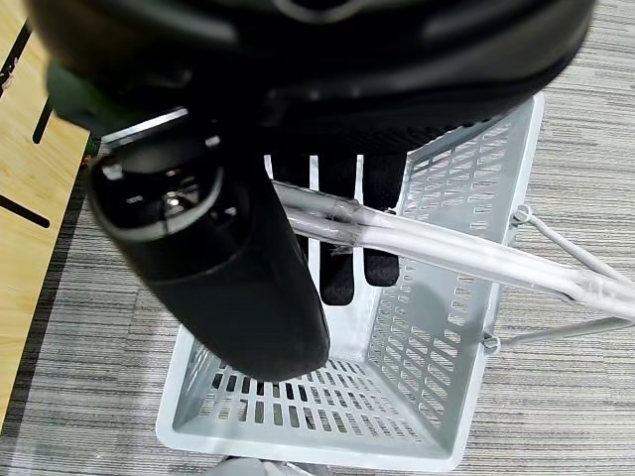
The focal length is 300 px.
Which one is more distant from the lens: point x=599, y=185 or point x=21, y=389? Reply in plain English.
Point x=599, y=185 is the more distant one.
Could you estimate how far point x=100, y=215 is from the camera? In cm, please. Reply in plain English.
Estimated at 5.4 cm.
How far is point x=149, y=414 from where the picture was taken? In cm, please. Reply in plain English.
About 55.6 cm from the camera.
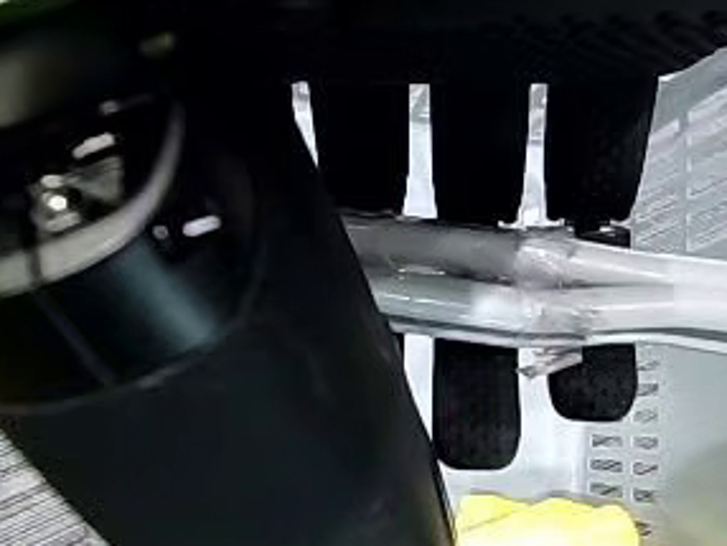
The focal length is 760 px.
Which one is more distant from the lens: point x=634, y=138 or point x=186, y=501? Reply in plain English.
Point x=634, y=138 is the more distant one.
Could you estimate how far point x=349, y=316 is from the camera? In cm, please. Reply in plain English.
Estimated at 6.7 cm.
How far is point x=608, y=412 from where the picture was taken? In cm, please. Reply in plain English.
About 13.9 cm from the camera.
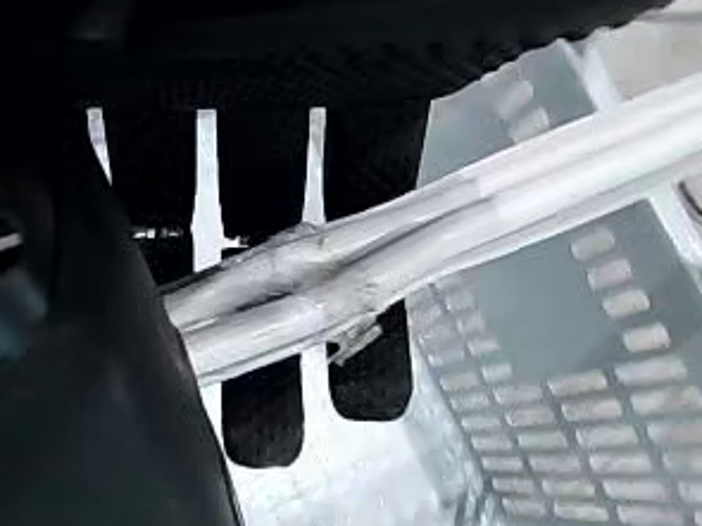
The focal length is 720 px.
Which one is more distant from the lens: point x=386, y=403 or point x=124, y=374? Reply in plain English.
Point x=386, y=403 is the more distant one.
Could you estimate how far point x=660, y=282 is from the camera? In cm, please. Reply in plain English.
Estimated at 38.0 cm.
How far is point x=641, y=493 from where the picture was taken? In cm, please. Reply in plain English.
About 38.2 cm from the camera.
